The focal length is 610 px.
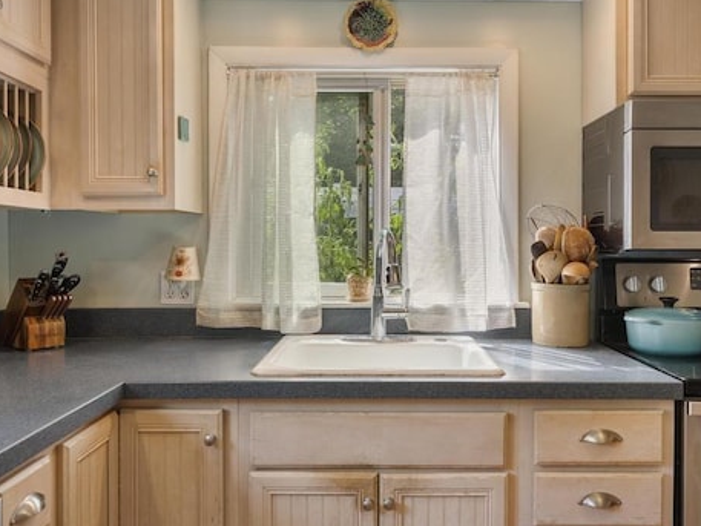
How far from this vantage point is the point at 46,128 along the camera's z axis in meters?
1.84

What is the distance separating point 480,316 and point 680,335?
24.2 inches

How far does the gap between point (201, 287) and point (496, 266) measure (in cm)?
103

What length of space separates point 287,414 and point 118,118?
1.02m

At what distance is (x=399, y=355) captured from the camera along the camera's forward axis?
2062 mm

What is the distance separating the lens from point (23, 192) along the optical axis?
1.72 m

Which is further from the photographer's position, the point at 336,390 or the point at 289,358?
the point at 289,358

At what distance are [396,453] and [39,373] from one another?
3.13 feet

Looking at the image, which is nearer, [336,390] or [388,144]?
[336,390]

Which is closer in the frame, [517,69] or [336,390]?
[336,390]

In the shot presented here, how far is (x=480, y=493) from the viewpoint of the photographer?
1528 millimetres

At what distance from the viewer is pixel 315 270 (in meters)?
2.11

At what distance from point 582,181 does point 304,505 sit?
1431 millimetres

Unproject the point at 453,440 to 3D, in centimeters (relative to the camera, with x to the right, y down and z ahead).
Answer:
(26, 45, 152)

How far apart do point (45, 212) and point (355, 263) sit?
42.8 inches

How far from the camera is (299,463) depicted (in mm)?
1544

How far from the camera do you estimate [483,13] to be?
213 centimetres

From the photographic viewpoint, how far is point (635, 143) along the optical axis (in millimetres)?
1717

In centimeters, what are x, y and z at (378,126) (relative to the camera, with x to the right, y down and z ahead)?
(10, -49, 220)

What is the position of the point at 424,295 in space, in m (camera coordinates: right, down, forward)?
(0.26, 0.11, 2.11)

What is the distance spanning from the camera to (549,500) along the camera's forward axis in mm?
1515
